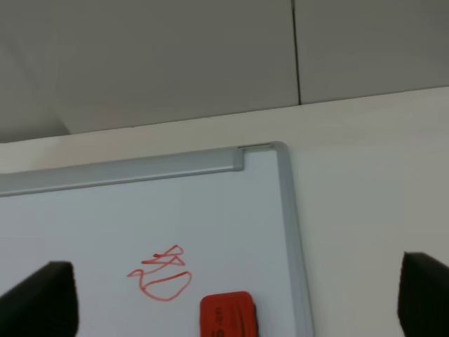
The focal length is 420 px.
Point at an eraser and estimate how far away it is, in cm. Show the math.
Position in the image: (228, 314)
Endpoints: (200, 314), (255, 314)
Span in the image = 255 − 200 = 55 px
Physical span ≈ 5.7 cm
Distance from the camera = focal length × physical span / span in the image = 420 × 5.7 / 55 = 43.5 cm
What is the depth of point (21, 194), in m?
0.66
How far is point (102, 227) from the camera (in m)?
0.58
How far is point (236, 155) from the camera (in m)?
0.62
